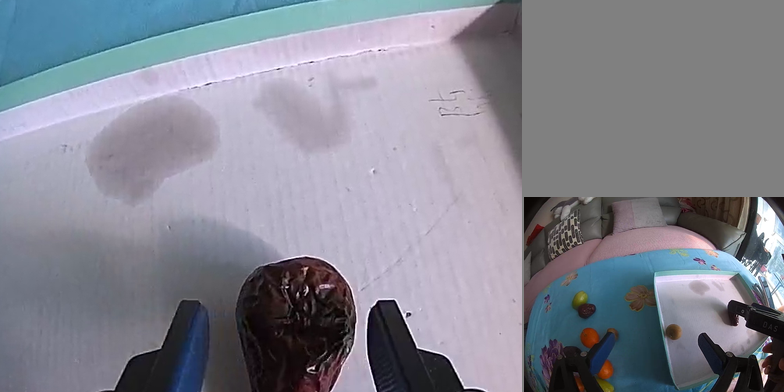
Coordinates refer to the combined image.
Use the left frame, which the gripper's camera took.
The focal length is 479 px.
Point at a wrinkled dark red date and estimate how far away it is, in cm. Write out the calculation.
Position in the image: (296, 349)
Edges: (245, 363), (354, 342)
Apparent size = √((354 − 245)² + (363 − 342)²) = 111 px
Actual size ≈ 3.1 cm
Depth = focal length × actual size ÷ apparent size = 479 × 3.1 ÷ 111 = 13.4 cm
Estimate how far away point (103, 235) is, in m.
0.181
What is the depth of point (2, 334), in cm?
16.7
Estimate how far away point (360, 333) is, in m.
0.149
